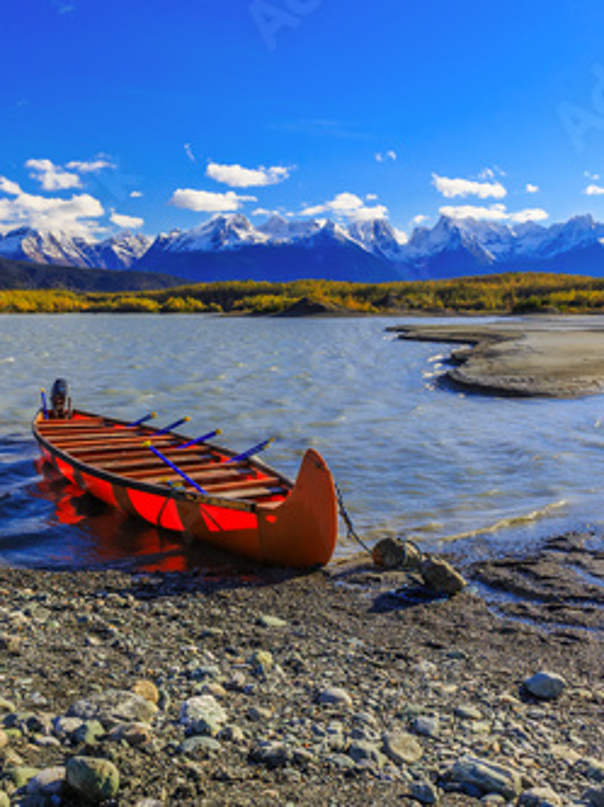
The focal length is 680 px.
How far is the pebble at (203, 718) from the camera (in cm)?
469.1
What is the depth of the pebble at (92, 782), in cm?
366.4
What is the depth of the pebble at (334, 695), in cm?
511.7
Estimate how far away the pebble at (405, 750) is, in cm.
440.2
